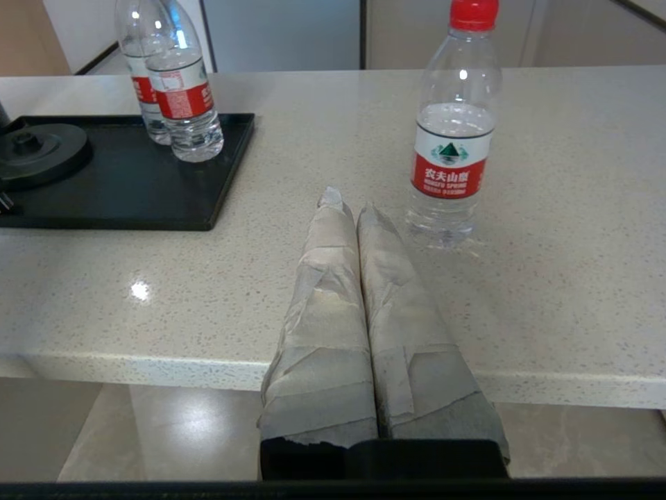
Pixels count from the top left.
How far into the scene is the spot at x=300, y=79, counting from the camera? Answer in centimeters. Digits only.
71.9
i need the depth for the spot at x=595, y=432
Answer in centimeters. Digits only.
116.6
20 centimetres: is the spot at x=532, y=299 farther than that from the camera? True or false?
True
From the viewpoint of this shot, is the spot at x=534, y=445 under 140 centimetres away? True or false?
True
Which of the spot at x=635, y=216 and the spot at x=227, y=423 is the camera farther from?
spot at x=227, y=423
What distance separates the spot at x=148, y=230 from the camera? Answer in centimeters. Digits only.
45.2
